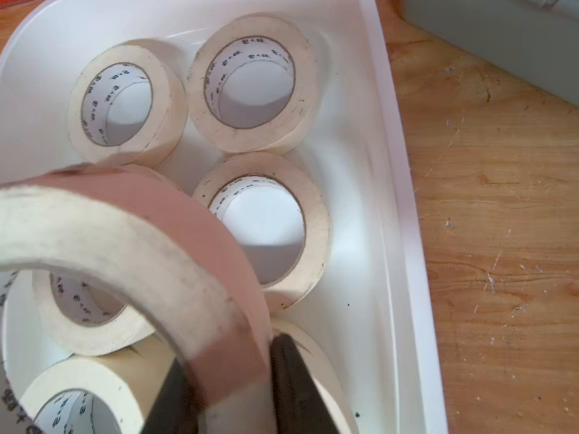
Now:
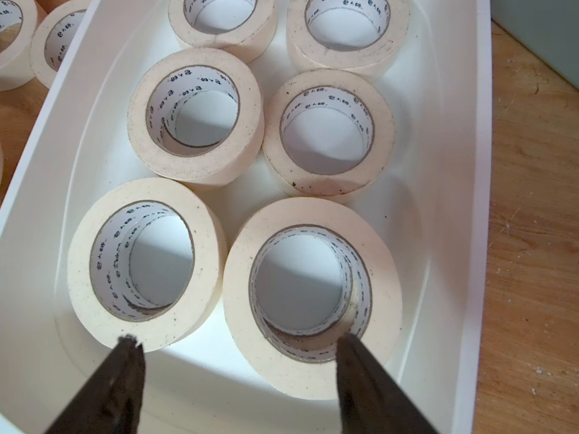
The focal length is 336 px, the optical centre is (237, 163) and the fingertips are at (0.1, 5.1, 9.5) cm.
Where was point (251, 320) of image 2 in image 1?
out of view
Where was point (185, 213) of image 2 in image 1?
[109, 399]
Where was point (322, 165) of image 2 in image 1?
[268, 264]
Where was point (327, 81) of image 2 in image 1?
[242, 170]
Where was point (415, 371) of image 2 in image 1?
out of view
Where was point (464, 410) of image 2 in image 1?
out of view
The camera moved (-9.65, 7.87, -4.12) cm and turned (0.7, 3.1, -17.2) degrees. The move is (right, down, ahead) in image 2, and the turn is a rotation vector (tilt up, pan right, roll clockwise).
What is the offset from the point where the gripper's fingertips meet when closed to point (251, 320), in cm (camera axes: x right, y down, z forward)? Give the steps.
In image 1: out of view, so can't triangulate
Depth ≈ 22.3 cm
Right of the camera ≈ 0.9 cm
Down from the camera ≈ 9.7 cm
From the fingertips = (right, down, depth) - fingertips = (0.9, 9.7, 22.3) - (0.1, 5.1, 9.5) = (0.8, 4.6, 12.8) cm
Between the fingers? no
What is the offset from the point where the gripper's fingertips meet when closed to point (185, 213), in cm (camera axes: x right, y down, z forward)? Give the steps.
In image 1: (109, 399)
Lens distortion: small
Corrected for the turn = (109, 399) rotated by (-0.7, -3.1, 17.2) degrees = (19, 359)
Parallax in x = 19 - 185 = -166 px
Pixels from centre = 19 - 237 = -218 px
Depth = (focal length * move right - pixels from centre * move ahead) / parallax = (336 * (-9.65) - (-218) * (-4.12)) / (-166) = (-3242.4 - 898.16) / (-166) = -4140.56 / (-166) = 24.9 cm
Right of the camera ≈ -3.8 cm
Down from the camera ≈ 3.4 cm
From the fingertips = (right, down, depth) - fingertips = (-3.8, 3.4, 24.9) - (0.1, 5.1, 9.5) = (-3.9, -1.7, 15.4) cm
Between the fingers? no
